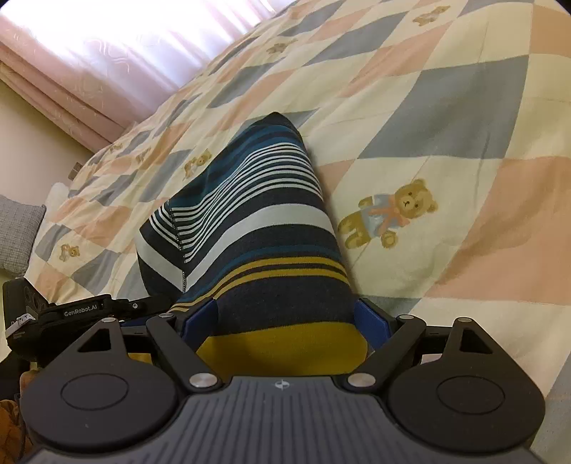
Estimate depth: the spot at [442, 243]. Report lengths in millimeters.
162
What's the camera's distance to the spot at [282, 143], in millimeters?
242
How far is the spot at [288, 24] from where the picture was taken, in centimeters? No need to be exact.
56
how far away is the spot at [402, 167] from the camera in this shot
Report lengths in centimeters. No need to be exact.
20
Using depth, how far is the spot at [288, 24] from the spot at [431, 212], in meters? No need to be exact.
0.71
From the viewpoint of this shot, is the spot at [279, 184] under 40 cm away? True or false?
True.
